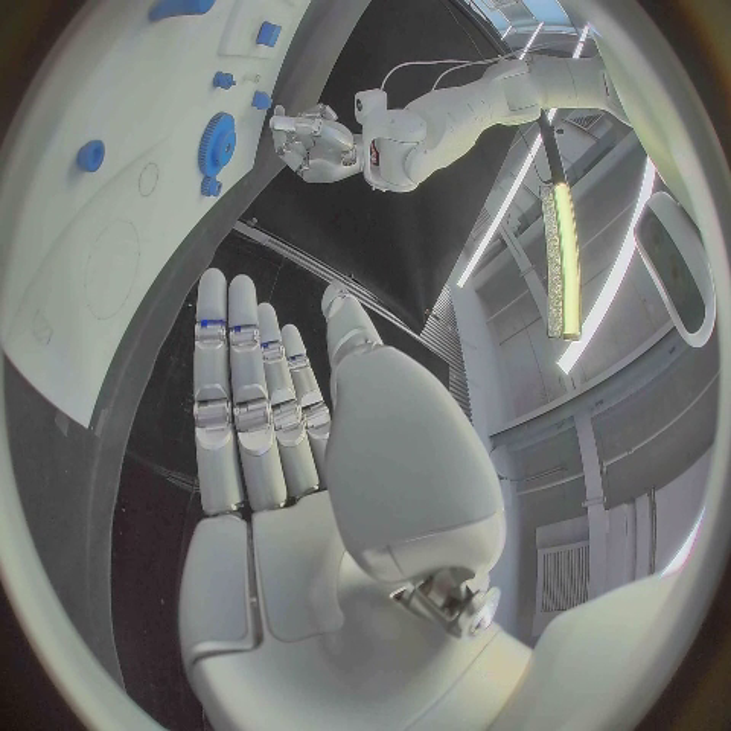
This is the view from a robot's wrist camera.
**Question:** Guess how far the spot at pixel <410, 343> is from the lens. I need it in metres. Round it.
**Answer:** Looks like 1.11 m.

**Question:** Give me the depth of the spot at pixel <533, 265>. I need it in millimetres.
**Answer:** Looks like 1869 mm.

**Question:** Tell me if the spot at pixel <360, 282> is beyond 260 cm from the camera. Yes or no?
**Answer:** no

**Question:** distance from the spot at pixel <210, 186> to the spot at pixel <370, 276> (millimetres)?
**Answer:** Around 1122 mm, point to point.

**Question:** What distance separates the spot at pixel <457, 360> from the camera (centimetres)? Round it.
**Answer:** 173 cm from the camera.

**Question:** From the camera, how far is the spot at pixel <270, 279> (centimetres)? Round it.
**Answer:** It's about 80 cm away.

